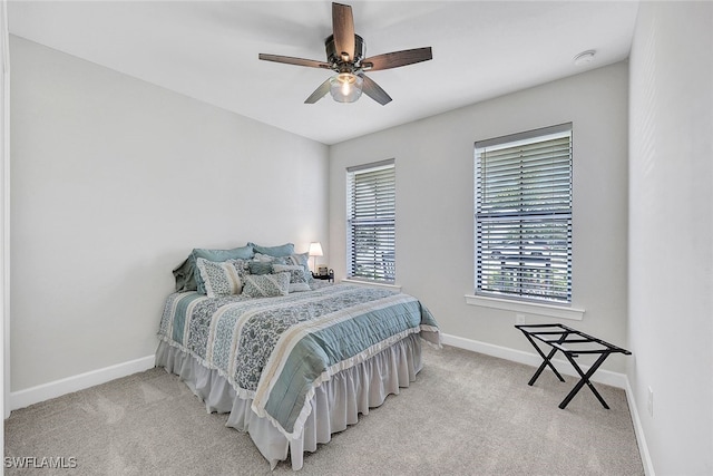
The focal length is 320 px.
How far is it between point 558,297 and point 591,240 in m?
0.60

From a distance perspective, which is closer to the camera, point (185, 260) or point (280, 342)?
point (280, 342)

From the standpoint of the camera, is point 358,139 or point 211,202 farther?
point 358,139

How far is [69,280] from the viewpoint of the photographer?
8.45 ft

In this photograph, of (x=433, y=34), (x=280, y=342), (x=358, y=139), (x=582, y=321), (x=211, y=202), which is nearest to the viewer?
(x=280, y=342)

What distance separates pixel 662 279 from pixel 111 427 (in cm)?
329

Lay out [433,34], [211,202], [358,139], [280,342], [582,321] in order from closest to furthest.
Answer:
[280,342]
[433,34]
[582,321]
[211,202]
[358,139]

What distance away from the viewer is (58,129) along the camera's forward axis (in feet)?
8.29

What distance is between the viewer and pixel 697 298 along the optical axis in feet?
3.35

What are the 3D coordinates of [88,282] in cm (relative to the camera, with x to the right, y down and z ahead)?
(-227, 38, 267)

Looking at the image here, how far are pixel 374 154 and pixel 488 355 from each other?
9.46ft

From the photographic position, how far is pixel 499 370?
2965mm

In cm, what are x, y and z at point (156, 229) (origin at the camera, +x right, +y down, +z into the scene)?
(-196, -9, 309)

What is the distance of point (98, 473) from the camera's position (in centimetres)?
172

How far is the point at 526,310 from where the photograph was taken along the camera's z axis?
10.2 ft

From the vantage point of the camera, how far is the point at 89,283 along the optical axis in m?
2.68

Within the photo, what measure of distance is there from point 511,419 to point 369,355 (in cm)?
108

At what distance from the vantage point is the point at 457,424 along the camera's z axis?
2.14 meters

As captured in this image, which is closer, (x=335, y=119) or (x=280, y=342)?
(x=280, y=342)

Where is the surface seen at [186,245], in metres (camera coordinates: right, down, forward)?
(-1.78, 0.08, 3.31)

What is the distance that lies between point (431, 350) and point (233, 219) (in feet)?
8.95

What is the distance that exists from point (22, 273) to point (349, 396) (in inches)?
102

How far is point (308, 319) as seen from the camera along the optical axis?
7.02ft
